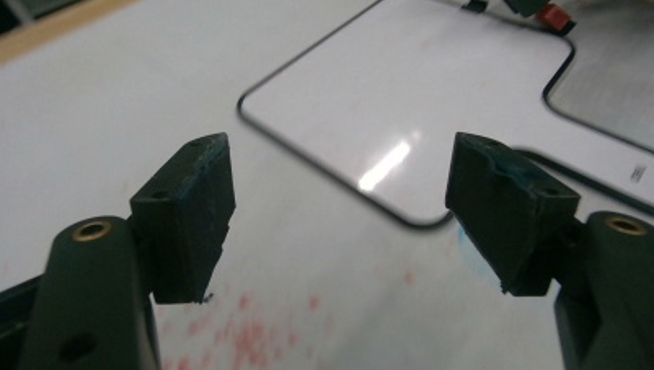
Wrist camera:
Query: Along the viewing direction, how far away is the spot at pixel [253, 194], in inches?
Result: approximately 7.8 inches
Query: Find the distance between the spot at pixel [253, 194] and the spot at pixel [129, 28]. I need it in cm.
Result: approximately 23.3 centimeters
